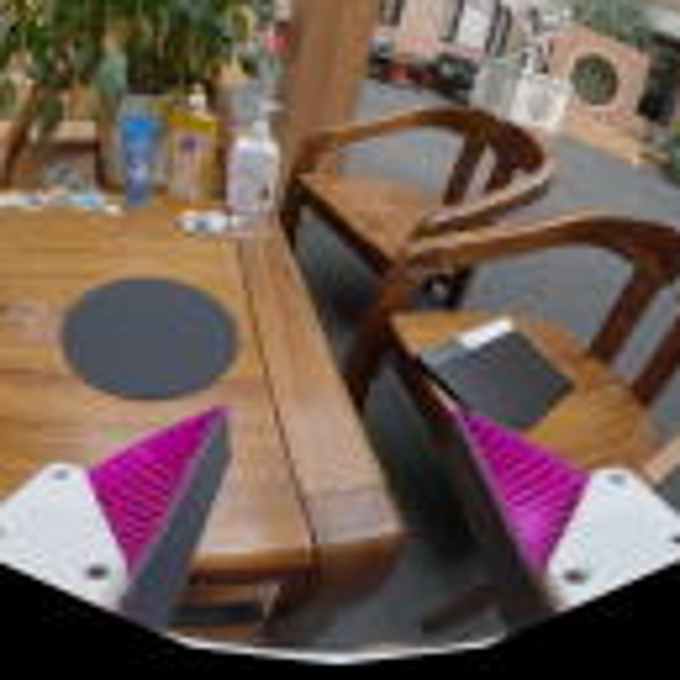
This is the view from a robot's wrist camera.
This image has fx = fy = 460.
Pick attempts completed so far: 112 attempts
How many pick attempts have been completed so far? 112 pick attempts have been completed so far.
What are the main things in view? Table, chairs, bottles, blue tube, plant, dark mat, dark flat folder-like object
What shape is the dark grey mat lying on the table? Round
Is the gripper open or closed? The gripper is open.
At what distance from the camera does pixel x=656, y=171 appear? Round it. 591 centimetres
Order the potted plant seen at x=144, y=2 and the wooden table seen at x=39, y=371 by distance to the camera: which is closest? the wooden table
